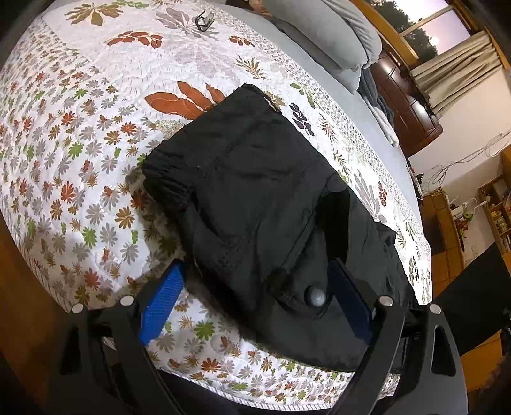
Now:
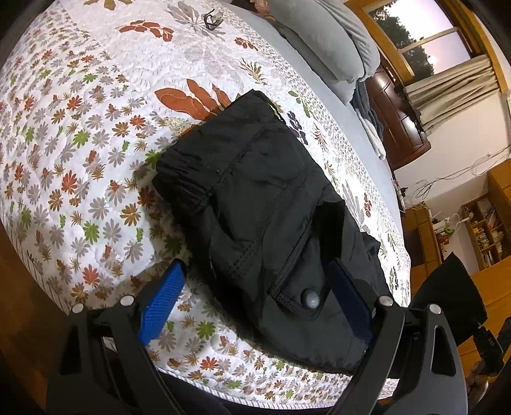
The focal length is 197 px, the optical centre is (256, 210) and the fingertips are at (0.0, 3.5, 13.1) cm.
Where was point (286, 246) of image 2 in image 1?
[286, 241]
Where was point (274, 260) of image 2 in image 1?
[273, 256]
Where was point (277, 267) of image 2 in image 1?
[277, 263]
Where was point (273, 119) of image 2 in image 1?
[267, 110]
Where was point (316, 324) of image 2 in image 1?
[322, 323]
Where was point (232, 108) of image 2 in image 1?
[223, 104]
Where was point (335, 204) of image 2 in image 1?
[339, 194]
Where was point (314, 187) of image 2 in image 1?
[316, 178]
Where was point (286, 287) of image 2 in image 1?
[287, 285]
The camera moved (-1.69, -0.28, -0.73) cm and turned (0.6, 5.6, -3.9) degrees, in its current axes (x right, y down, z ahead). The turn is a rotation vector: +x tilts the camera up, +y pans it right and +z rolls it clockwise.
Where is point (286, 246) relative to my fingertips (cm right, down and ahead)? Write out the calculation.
Same point in image 1: (286, 241)
Lens distortion: small
Without the rotation = (286, 241) rotated by (-0.6, -5.6, 3.9) degrees = (264, 244)
Disparity in x = 264 - 286 = -22 px
Pixels from centre = 264 - 256 = 8 px
Depth = (focal length * move right - pixels from centre * move ahead) / disparity = (197 * (-1.69) - 8 * (-0.73)) / (-22) = (-332.93 - (-5.84)) / (-22) = -327.09 / (-22) = 14.9 cm
Right of the camera = (x - centre x) * depth / focal length = (286 - 256) * 14.9 / 197 = 2.3 cm
Down from the camera = (y - centre y) * depth / focal length = (246 - 210) * 14.9 / 197 = 2.7 cm
From the fingertips = (right, down, depth) - fingertips = (2.3, 2.7, 14.9) - (0.0, 3.5, 13.1) = (2.3, -0.8, 1.8) cm
Between the fingers? no
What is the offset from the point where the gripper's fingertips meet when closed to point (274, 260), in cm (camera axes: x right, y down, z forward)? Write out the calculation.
Same point in image 1: (273, 256)
Lens distortion: small
Without the rotation = (273, 256) rotated by (-0.6, -5.6, 3.9) degrees = (251, 258)
Disparity in x = 251 - 274 = -23 px
Pixels from centre = 251 - 256 = -5 px
Depth = (focal length * move right - pixels from centre * move ahead) / disparity = (197 * (-1.69) - (-5) * (-0.73)) / (-23) = (-332.93 - 3.65) / (-23) = -336.58 / (-23) = 14.6 cm
Right of the camera ≈ 1.3 cm
Down from the camera ≈ 3.9 cm
From the fingertips = (right, down, depth) - fingertips = (1.3, 3.9, 14.6) - (0.0, 3.5, 13.1) = (1.3, 0.4, 1.5) cm
Between the fingers? maybe
